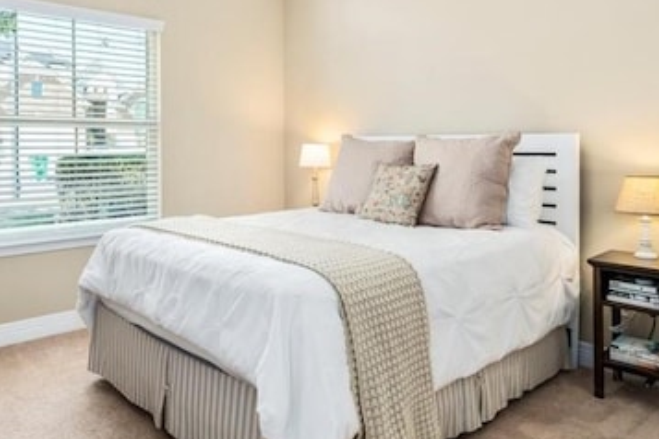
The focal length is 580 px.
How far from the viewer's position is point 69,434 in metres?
2.48

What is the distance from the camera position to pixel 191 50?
422 centimetres

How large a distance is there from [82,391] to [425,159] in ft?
7.28

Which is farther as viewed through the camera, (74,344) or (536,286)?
(74,344)

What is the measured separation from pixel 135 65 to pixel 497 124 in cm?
248

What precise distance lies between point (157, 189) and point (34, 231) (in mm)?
924

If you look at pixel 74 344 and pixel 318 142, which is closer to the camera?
pixel 74 344

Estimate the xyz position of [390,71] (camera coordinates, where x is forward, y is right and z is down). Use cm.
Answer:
(424, 44, -110)

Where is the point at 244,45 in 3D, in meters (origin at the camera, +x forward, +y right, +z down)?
(4.62, -0.70, -1.44)

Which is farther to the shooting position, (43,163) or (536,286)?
(43,163)

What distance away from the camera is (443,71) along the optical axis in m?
3.93

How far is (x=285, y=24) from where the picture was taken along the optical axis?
4.92 metres

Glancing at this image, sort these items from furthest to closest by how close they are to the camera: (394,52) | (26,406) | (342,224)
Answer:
(394,52)
(342,224)
(26,406)

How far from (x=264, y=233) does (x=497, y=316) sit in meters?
1.06

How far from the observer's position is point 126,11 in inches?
149

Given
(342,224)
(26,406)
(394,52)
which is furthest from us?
(394,52)

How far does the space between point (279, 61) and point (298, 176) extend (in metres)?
1.01

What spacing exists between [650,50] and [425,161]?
1256 millimetres

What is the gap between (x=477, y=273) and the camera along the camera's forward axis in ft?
8.32

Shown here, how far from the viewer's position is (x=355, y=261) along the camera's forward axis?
218cm

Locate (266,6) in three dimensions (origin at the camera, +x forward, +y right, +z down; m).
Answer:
(4.77, -0.54, -1.82)

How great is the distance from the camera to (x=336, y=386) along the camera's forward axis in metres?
1.82

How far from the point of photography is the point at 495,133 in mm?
3721
